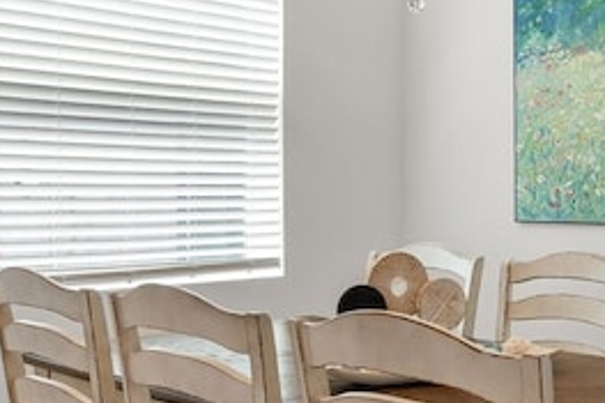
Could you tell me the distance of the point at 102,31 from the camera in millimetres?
3082

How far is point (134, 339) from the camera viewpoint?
1.78 metres

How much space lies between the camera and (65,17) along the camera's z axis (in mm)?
2997

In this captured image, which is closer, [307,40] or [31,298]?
[31,298]

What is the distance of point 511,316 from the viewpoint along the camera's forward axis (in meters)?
2.58

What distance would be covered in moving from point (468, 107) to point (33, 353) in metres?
2.22

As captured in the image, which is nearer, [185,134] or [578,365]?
[578,365]

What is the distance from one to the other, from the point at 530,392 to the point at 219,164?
241cm

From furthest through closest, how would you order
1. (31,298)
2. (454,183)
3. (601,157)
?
(454,183)
(601,157)
(31,298)

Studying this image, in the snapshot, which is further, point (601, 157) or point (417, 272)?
point (601, 157)

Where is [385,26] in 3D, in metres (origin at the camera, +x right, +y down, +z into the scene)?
(0.37, -0.77, 3.89)

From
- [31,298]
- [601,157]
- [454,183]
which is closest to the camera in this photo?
[31,298]

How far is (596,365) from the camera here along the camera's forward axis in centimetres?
212

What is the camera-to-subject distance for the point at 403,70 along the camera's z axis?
3.96 metres

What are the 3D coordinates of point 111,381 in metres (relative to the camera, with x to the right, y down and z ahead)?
(-0.39, 0.37, 1.92)

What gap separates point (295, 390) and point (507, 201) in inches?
75.8

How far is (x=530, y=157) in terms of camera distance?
3438mm

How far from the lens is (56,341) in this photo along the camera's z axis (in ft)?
6.50

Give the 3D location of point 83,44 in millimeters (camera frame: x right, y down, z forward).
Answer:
(-718, -520, 3041)

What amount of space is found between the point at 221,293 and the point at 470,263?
3.39ft

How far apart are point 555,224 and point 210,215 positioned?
4.31 ft

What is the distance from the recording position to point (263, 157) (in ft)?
11.6

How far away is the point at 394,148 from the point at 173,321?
7.98ft
